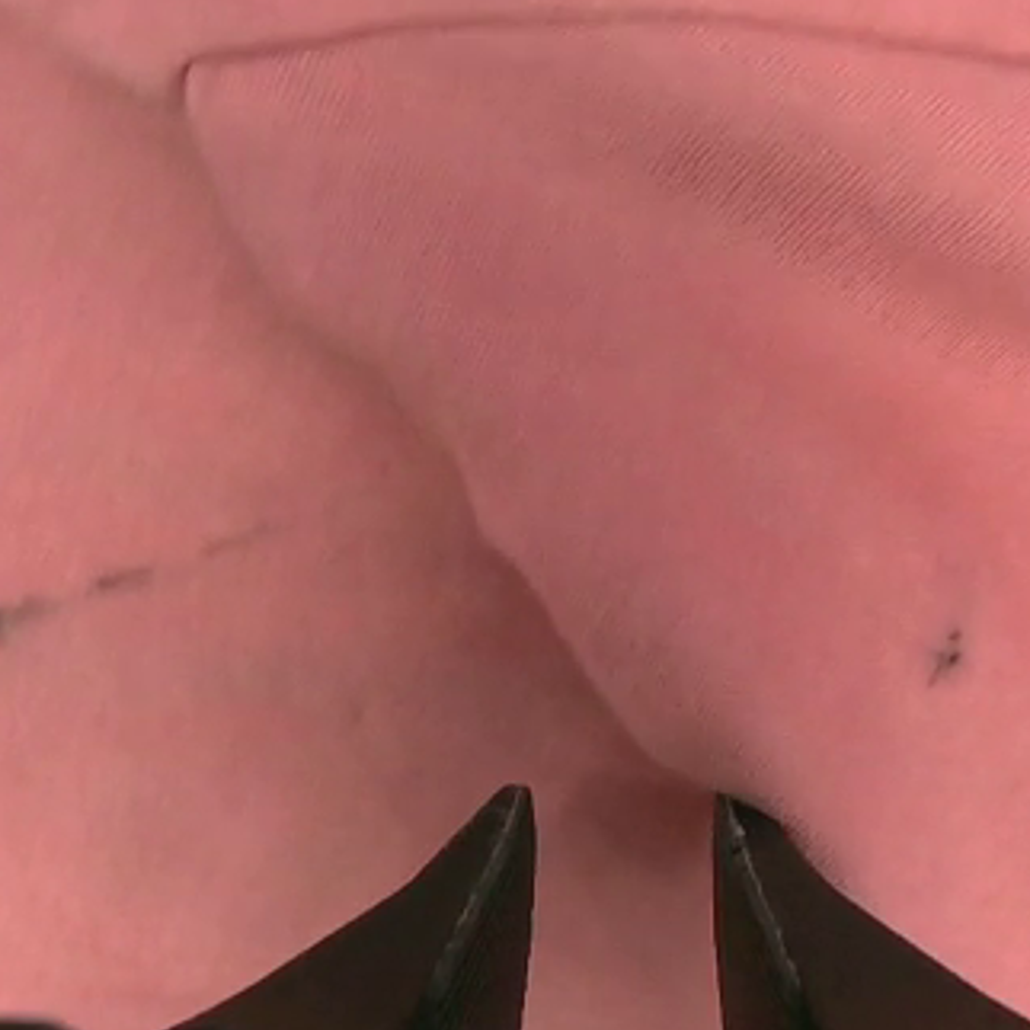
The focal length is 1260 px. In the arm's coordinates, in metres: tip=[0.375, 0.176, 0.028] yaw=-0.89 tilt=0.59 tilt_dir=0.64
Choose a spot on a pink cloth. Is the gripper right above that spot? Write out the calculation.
Pink cloth: pixel (990, 375)
Spot straight below the gripper: (618, 774)
Offset right in the picture ≈ 0.045 m
Offset up in the picture ≈ 0.050 m
Picture right, in the arm's axes = (cos(yaw), sin(yaw)) = (cos(-0.89), sin(-0.89)) = (0.629, -0.777)
Picture up, in the arm's axes = (-sin(yaw), cos(yaw)) = (0.777, 0.629)
Move = offset right × picture right + offset up × picture up = 0.045 × (0.629, -0.777) + 0.050 × (0.777, 0.629) = (0.067, -0.004) m
Goal = tip + move = (0.375, 0.176) + (0.067, -0.004) = (0.442, 0.172) m
Distance to move = √(0.067² + (-0.004)²) = 0.067 m
Lined up (within 0.02 m)? 0.067 ≥ 0.02, so no
